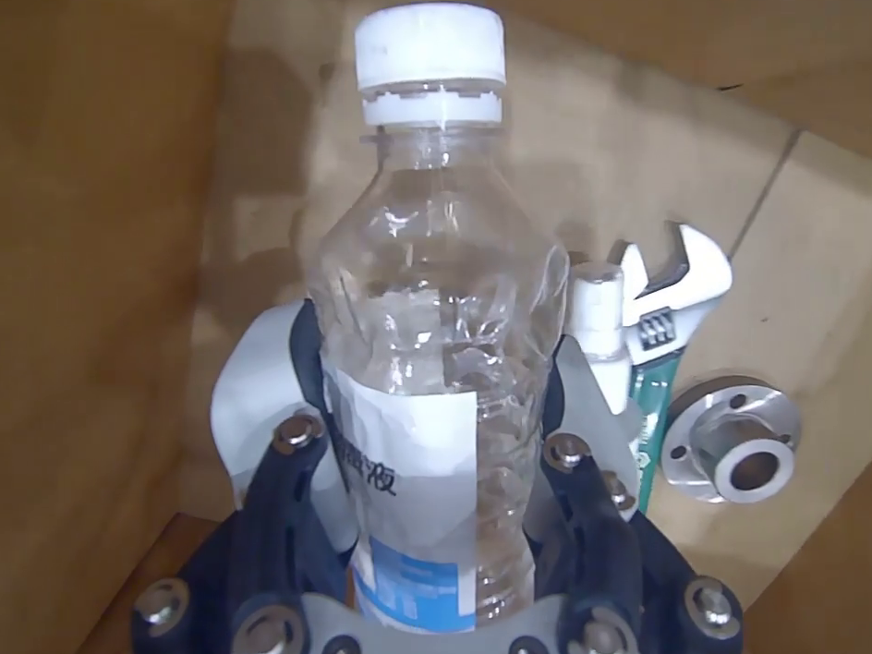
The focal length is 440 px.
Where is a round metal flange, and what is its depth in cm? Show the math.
Pixel: (734, 441)
Opposite edges: (721, 503), (742, 376)
Apparent size = √((742 - 721)² + (503 - 376)²) = 129 px
Actual size ≈ 5.1 cm
Distance = focal length × actual size / apparent size = 440 × 5.1 / 129 = 17.4 cm
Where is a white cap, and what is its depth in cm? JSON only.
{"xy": [430, 52], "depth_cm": 8.6}
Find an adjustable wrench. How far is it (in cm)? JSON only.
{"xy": [667, 287], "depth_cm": 15.8}
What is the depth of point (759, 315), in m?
0.166
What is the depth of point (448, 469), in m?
0.099
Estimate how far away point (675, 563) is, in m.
0.076
